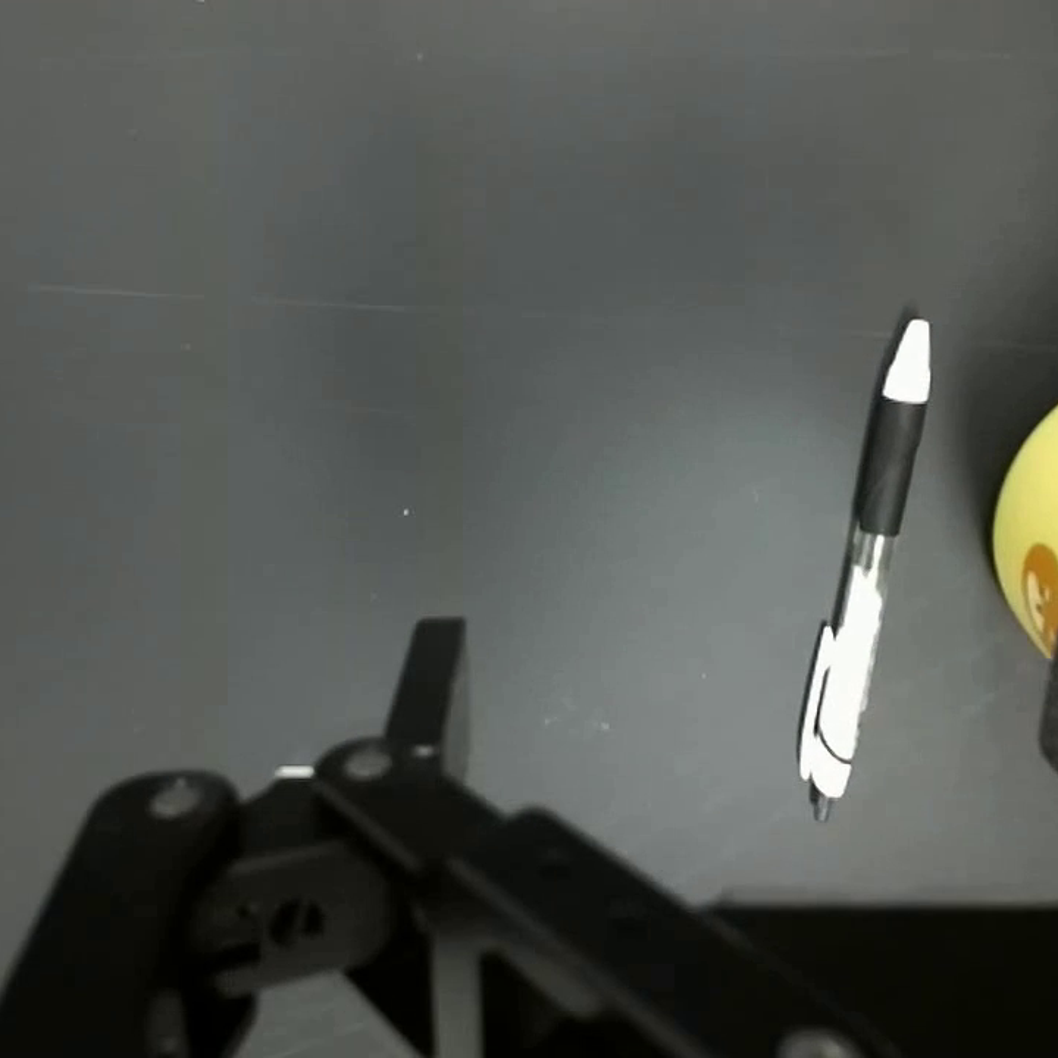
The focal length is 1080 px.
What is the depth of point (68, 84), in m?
0.258
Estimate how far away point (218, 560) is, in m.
0.293
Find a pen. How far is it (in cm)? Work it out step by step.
Position in the image: (847, 637)
Edge pixels: (814, 812), (911, 320)
Span in the image = √((911 - 814)² + (812 - 320)²) = 501 px
True span ≈ 13.8 cm
Depth = focal length × true span / span in the image = 1080 × 13.8 / 501 = 29.7 cm
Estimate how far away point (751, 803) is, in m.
0.310
